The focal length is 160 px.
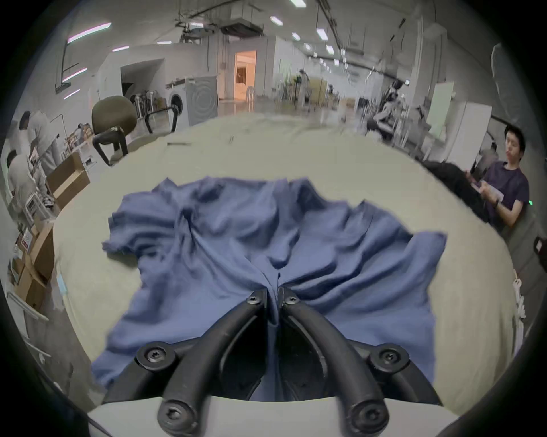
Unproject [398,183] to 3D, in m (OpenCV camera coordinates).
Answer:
(0.360, -0.105, 0.374)

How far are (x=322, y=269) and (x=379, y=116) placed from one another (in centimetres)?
435.7

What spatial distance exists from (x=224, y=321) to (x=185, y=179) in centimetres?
29.9

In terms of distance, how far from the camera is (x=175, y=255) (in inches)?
6.26

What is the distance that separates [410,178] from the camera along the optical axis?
42.6 cm

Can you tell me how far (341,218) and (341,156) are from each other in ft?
0.992

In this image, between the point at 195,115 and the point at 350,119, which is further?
the point at 350,119

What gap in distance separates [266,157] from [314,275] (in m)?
0.309

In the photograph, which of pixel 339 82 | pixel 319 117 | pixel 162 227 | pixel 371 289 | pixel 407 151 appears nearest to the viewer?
pixel 371 289

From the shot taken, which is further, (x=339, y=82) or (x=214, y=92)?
(x=339, y=82)

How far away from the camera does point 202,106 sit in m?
1.792

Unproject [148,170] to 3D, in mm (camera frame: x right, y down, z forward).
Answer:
(-313, -123, 317)

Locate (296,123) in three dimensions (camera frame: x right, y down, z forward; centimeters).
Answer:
(10.8, -46.5, 69.3)

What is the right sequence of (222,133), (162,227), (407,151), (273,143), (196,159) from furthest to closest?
(407,151)
(222,133)
(273,143)
(196,159)
(162,227)

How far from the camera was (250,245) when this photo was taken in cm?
18.3

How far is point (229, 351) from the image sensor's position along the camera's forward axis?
0.050 m

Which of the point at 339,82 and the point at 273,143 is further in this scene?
the point at 339,82

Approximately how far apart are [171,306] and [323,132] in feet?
2.454

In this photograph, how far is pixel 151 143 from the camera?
1.548ft

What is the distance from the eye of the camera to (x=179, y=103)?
1.606 metres

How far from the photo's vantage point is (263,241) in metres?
0.189

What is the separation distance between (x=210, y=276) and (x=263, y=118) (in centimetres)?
81.2

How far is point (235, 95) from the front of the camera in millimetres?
5481
